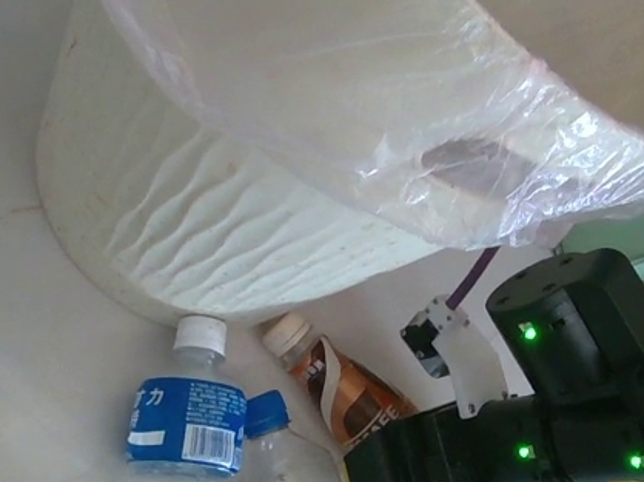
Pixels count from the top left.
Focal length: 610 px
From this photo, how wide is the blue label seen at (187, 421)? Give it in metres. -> I'd say 0.060 metres.
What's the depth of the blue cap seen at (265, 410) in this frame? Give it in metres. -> Close to 0.377 metres.
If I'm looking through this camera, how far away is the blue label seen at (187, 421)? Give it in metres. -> 0.321 metres or so.
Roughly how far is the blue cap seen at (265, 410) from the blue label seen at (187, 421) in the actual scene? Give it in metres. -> Close to 0.067 metres.
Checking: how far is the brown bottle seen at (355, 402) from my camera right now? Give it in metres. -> About 0.403 metres from the camera.
